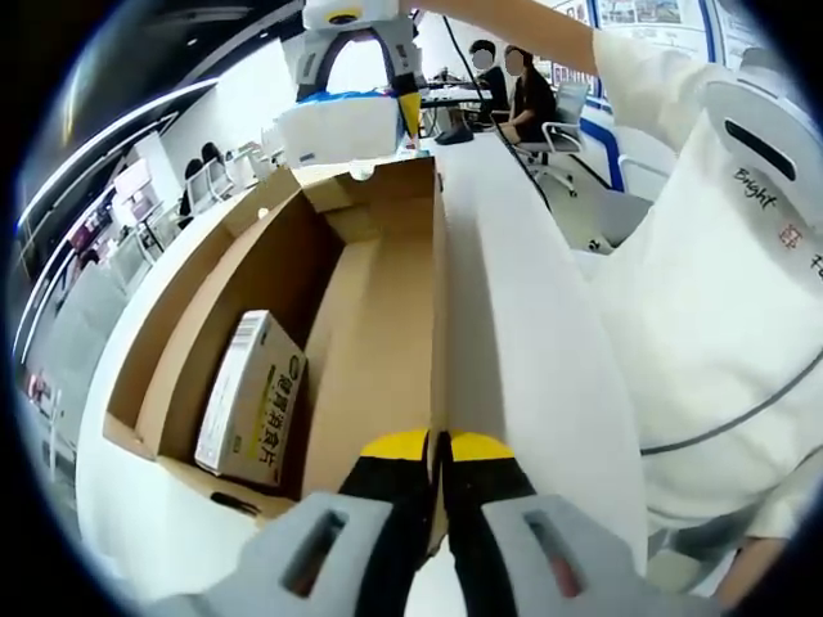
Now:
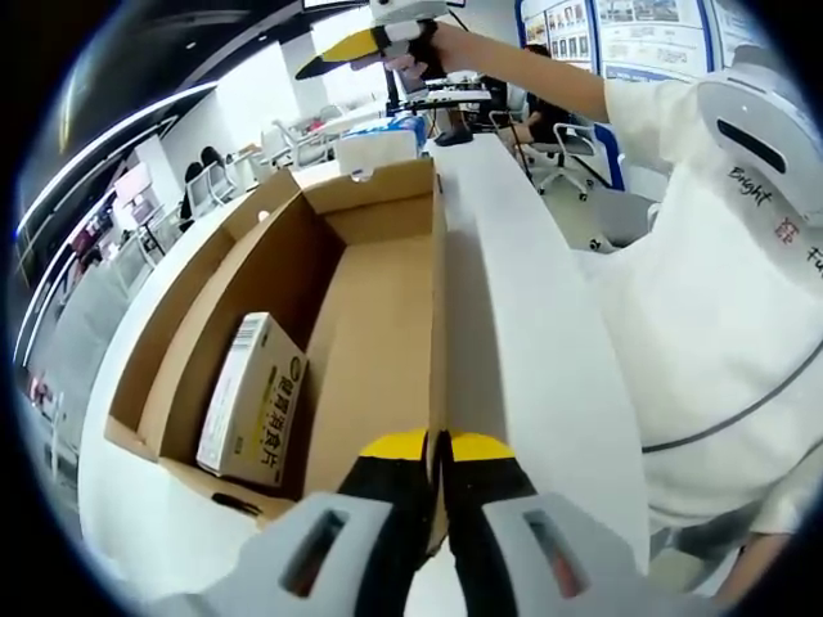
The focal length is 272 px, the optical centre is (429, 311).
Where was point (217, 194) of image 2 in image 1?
[217, 191]
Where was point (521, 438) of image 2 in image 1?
[520, 439]
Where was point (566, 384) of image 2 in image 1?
[565, 385]
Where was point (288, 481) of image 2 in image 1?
[287, 480]
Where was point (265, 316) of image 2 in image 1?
[264, 314]
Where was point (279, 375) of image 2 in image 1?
[278, 374]
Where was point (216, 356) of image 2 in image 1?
[215, 354]
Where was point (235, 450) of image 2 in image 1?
[234, 449]
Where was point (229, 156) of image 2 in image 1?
[229, 153]
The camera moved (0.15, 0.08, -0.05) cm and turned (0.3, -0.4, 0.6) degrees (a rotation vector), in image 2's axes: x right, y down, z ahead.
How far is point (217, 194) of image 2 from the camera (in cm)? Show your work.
Same point in image 1: (217, 191)
Lens distortion: too large to triangulate
Estimated depth ≈ 241.4 cm
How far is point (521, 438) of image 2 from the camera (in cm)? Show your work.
Same point in image 1: (520, 439)
Lens distortion: too large to triangulate
Estimated depth ≈ 15.4 cm
